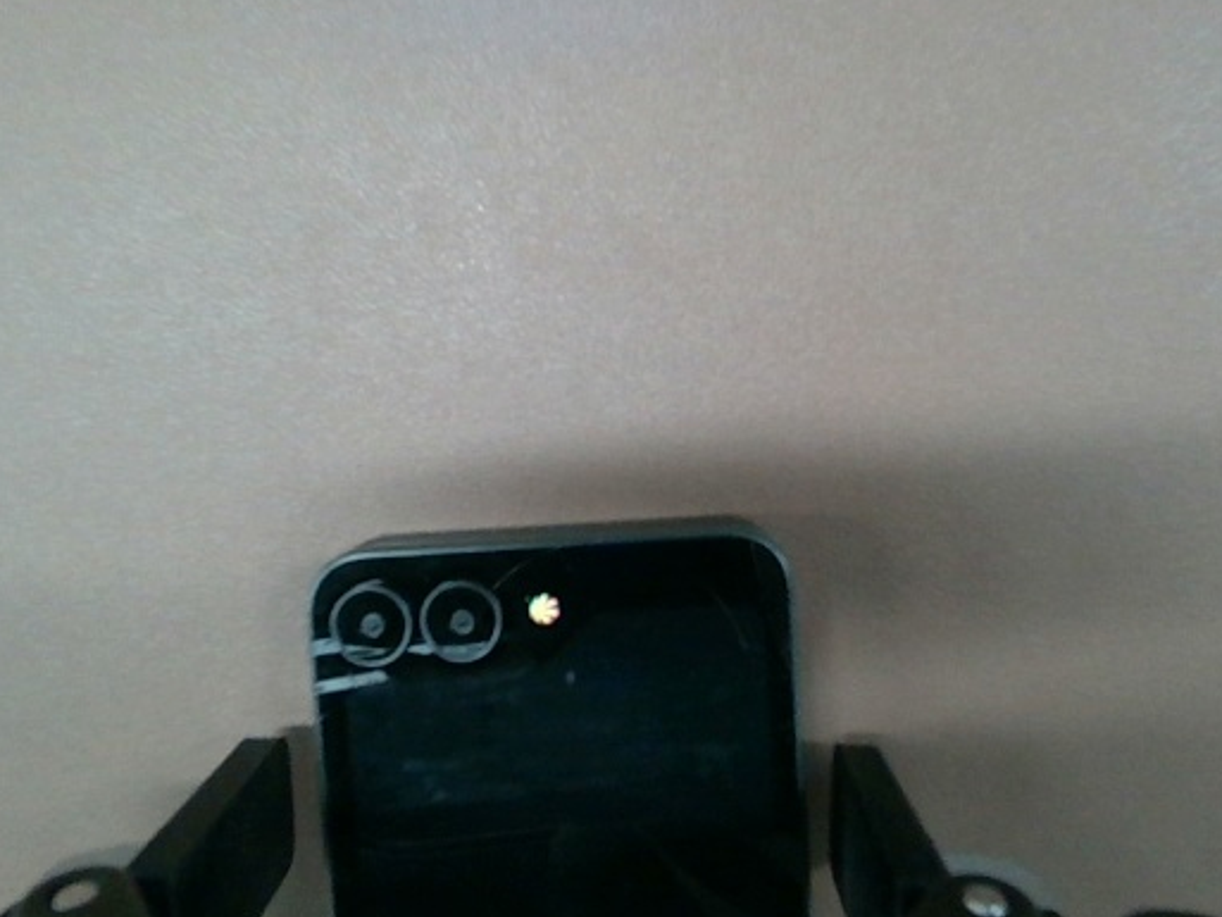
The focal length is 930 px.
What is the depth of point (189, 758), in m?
0.151
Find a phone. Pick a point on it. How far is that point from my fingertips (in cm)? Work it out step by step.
Where the fingertips would meet: pixel (569, 768), depth ≈ 16.4 cm
Phone: pixel (558, 725), depth ≈ 13.3 cm
Ahead = object depth - fingertip depth = 13.3 - 16.4 = -3.1 cm
Right of the fingertips ≈ 0.0 cm
Down from the fingertips ≈ -1.7 cm
Distance = sqrt(ahead^2 + right^2 + down^2) = sqrt((-3.1)^2 + 0.0^2 + (-1.7)^2) = 3.5 cm
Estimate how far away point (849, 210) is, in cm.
14.5
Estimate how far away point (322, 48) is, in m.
0.146
